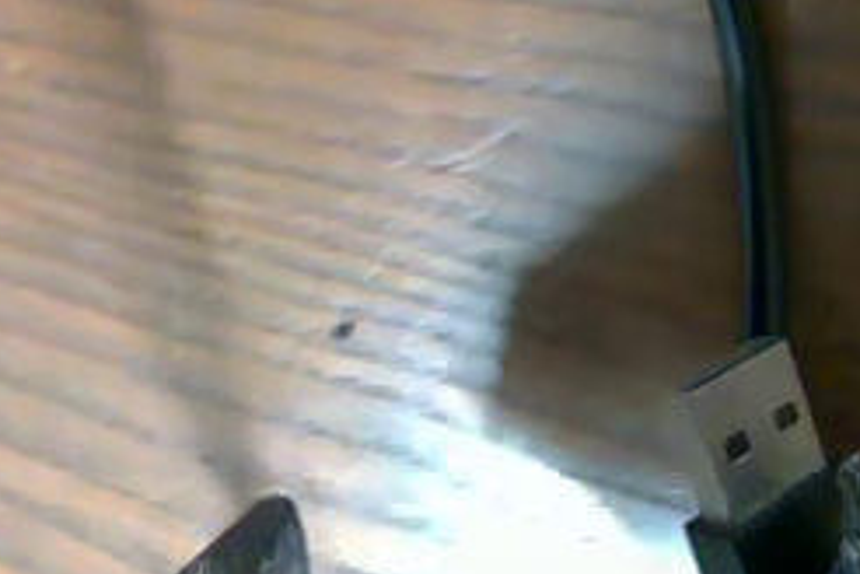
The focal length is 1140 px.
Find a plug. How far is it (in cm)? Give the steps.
Pixel: (746, 421)
Edges: (695, 555), (838, 539)
Size in the image = sqrt((838 - 695)^2 + (555 - 539)^2) = 144 px
Real size ≈ 1.3 cm
Depth = focal length * real size / size in the image = 1140 * 1.3 / 144 = 10.3 cm
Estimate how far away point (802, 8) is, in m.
0.101
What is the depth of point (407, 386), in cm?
12.2
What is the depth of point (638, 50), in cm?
10.7
